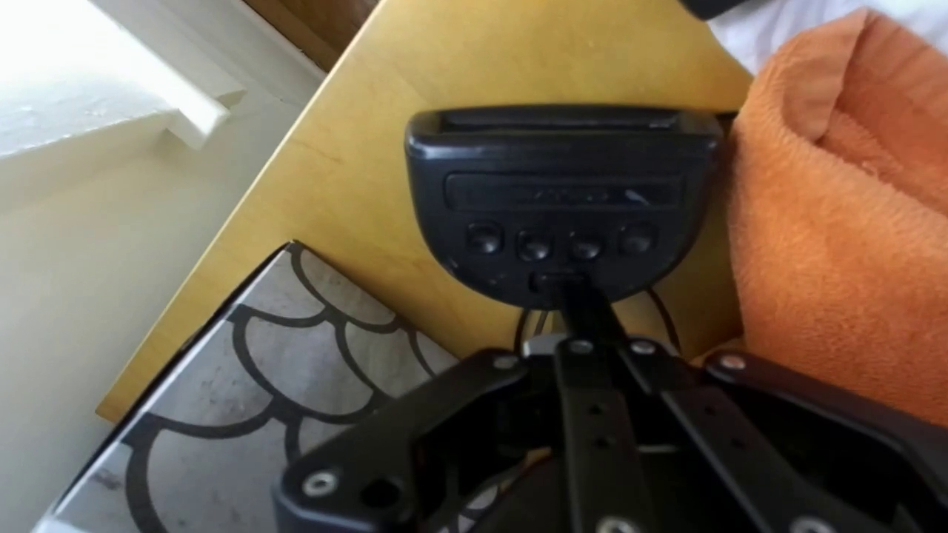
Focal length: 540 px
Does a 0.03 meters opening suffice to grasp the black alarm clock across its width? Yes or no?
No

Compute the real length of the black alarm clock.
0.085 meters

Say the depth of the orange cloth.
0.153 meters

